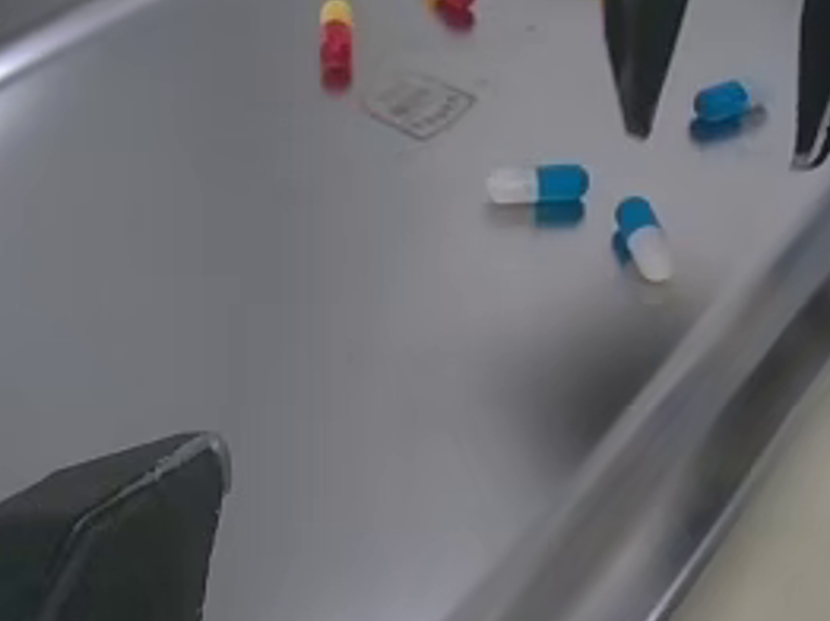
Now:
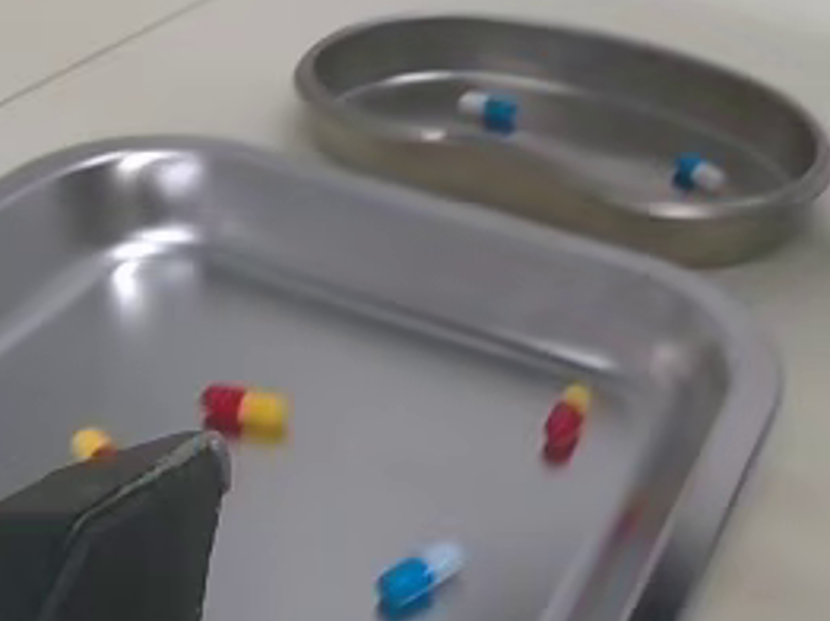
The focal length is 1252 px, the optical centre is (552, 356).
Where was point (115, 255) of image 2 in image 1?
out of view
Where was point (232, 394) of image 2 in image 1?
out of view
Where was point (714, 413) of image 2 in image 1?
out of view
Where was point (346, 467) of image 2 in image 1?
hidden
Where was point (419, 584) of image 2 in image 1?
[731, 105]
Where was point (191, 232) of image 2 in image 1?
out of view
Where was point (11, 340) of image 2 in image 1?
out of view
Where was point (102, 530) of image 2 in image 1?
on the gripper
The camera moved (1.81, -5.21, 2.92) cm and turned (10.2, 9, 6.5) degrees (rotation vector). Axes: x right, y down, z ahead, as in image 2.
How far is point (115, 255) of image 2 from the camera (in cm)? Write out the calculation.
Same point in image 1: out of view, so can't triangulate
Estimated depth ≈ 33.9 cm
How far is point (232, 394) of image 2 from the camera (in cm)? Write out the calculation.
Same point in image 1: out of view, so can't triangulate
Estimated depth ≈ 28.9 cm
